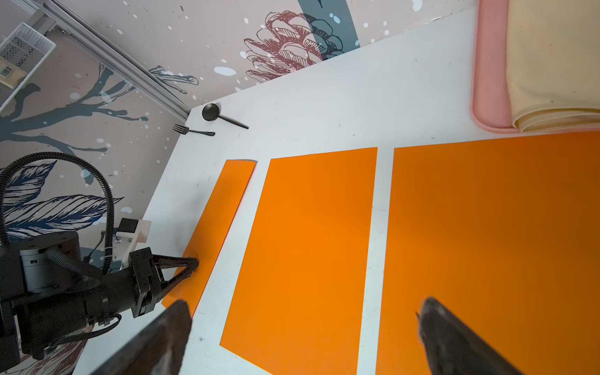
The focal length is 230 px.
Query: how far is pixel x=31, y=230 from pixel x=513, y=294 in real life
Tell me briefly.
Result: They're about 86.4 centimeters apart.
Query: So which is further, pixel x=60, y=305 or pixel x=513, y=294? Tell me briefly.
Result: Looks like pixel x=60, y=305.
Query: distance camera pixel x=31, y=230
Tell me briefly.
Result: About 54.0 centimeters from the camera.
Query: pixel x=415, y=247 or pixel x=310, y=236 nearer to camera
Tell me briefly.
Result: Pixel x=415, y=247.
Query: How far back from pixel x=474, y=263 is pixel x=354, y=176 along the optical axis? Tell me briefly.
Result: Around 11.0 centimeters deeper.
